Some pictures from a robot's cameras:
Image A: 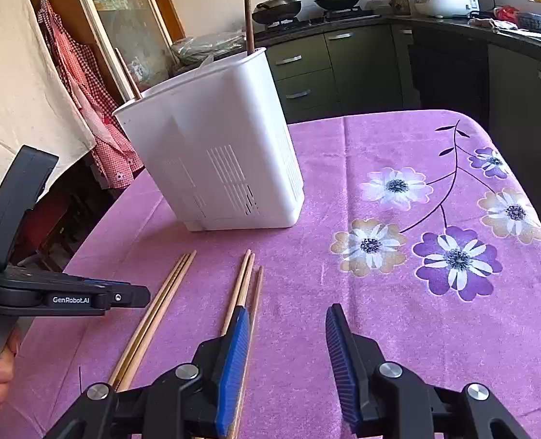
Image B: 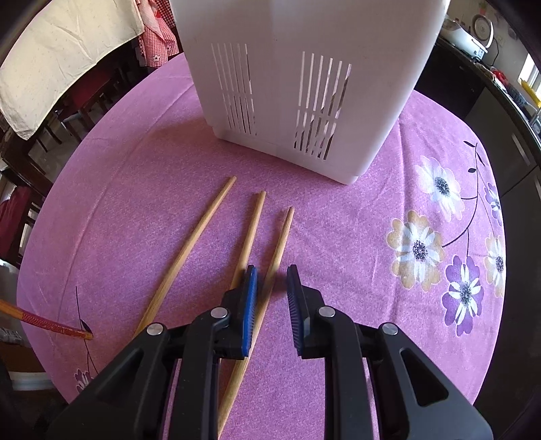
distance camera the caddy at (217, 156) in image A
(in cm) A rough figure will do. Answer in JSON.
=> {"value_cm": 24}
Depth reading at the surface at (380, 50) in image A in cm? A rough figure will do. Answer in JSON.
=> {"value_cm": 144}
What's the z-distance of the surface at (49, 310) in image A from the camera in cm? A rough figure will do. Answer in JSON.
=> {"value_cm": 13}
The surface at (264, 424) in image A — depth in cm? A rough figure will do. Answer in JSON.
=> {"value_cm": 15}
